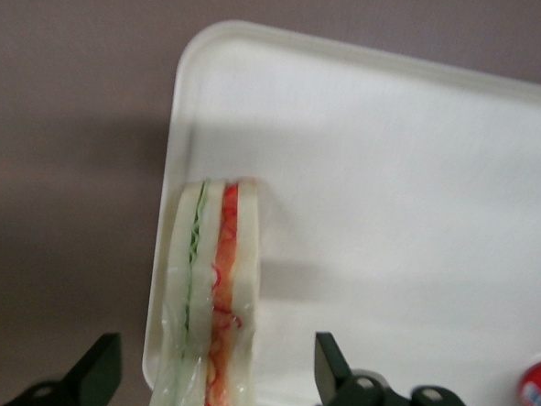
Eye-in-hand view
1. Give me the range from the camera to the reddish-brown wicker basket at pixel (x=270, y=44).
I can't spot any reddish-brown wicker basket.
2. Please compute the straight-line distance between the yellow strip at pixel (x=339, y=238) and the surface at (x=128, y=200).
This image doesn't seem to have a yellow strip in it.
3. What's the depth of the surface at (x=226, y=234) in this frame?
201 mm
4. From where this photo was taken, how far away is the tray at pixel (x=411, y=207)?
229 mm
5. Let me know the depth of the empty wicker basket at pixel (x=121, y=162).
I can't see the empty wicker basket here.
